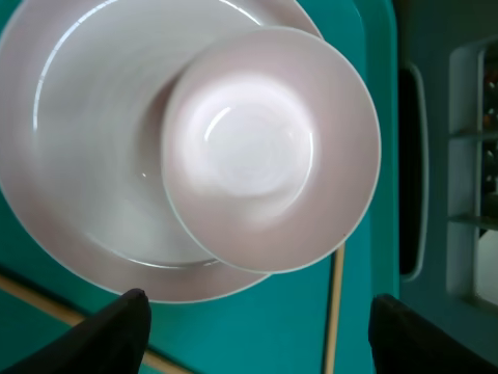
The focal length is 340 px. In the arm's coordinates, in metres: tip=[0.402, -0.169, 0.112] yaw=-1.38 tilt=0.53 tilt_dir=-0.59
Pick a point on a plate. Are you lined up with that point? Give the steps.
Plate: pixel (90, 57)
Going straight down, the gripper lands at: (186, 229)
Gap right in the picture ≈ -0.048 m
Gap up in the picture ≈ 0.093 m
Picture right, in the arm's axes = (cos(yaw), sin(yaw)) = (cos(-1.38), sin(-1.38)) = (0.190, -0.982)
Picture up, in the arm's axes = (-sin(yaw), cos(yaw)) = (0.982, 0.190)
Move = gap right × picture right + gap up × picture up = -0.048 × (0.190, -0.982) + 0.093 × (0.982, 0.190) = (0.082, 0.065) m
Goal = tip + move = (0.402, -0.169) + (0.082, 0.065) = (0.484, -0.104) m
Length of the move = √(0.082² + 0.065²) = 0.105 m
Lined up (within 0.02 m)? 0.105 ≥ 0.02, so no
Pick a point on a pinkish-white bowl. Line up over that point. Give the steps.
Pinkish-white bowl: pixel (271, 135)
Going straight down, the gripper lands at: (186, 229)
Gap right in the picture ≈ 0.054 m
Gap up in the picture ≈ 0.057 m
Picture right, in the arm's axes = (cos(yaw), sin(yaw)) = (cos(-1.38), sin(-1.38)) = (0.190, -0.982)
Picture up, in the arm's axes = (-sin(yaw), cos(yaw)) = (0.982, 0.190)
Move = gap right × picture right + gap up × picture up = 0.054 × (0.190, -0.982) + 0.057 × (0.982, 0.190) = (0.066, -0.042) m
Goal = tip + move = (0.402, -0.169) + (0.066, -0.042) = (0.468, -0.211) m
Length of the move = √(0.066² + (-0.042)²) = 0.078 m
Lined up before the move (within 0.02 m)? 0.078 ≥ 0.02, so no
